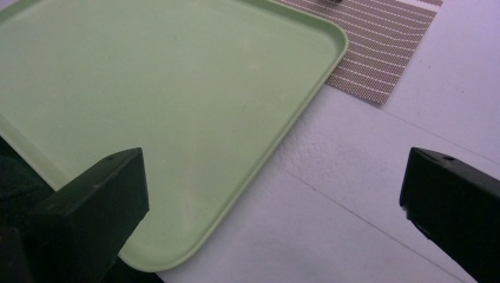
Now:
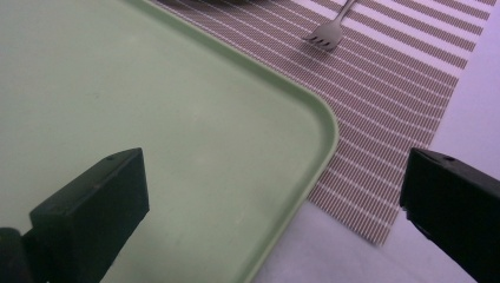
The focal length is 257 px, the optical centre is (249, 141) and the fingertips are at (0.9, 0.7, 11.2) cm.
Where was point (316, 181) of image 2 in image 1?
[331, 73]
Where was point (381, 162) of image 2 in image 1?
[380, 61]
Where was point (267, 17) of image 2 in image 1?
out of view
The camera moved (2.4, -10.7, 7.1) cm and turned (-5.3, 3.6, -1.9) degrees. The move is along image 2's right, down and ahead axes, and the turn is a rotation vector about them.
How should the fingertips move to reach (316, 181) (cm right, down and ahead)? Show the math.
In image 1: (331, 73)
Lens distortion: small
Without the rotation = (331, 73) rotated by (5.3, -3.6, 1.9) degrees = (318, 51)
Shift in y = 51 - 181 = -130 px
Pixels from centre = 51 - 141 = -90 px
Depth = (focal length × move down - pixels from centre × move ahead) / shift = (257 × (-10.7) - (-90) × 7.1) / (-130) = (-2749.9 - (-639)) / (-130) = -2110.9 / (-130) = 16.2 cm
Right of the camera = (x - centre x) × depth / focal length = (316 - 249) × 16.2 / 257 = 4.2 cm
Down from the camera = (y - centre y) × depth / focal length = (181 - 141) × 16.2 / 257 = 2.5 cm
From the fingertips = (right, down, depth) - fingertips = (4.2, 2.5, 16.2) - (0.9, 0.7, 11.2) = (3.3, 1.8, 5.0) cm
Between the fingers? no
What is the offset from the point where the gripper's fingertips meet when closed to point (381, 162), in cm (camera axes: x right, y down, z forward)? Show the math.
In image 1: (380, 61)
Lens distortion: small
Without the rotation = (380, 61) rotated by (5.3, -3.6, 1.9) degrees = (367, 41)
Shift in y = 41 - 162 = -121 px
Pixels from centre = 41 - 141 = -100 px
Depth = (focal length × move down - pixels from centre × move ahead) / shift = (257 × (-10.7) - (-100) × 7.1) / (-121) = (-2749.9 - (-710)) / (-121) = -2039.9 / (-121) = 16.9 cm
Right of the camera = (x - centre x) × depth / focal length = (381 - 249) × 16.9 / 257 = 8.7 cm
Down from the camera = (y - centre y) × depth / focal length = (162 - 141) × 16.9 / 257 = 1.4 cm
From the fingertips = (right, down, depth) - fingertips = (8.7, 1.4, 16.9) - (0.9, 0.7, 11.2) = (7.8, 0.7, 5.7) cm
Between the fingers? no
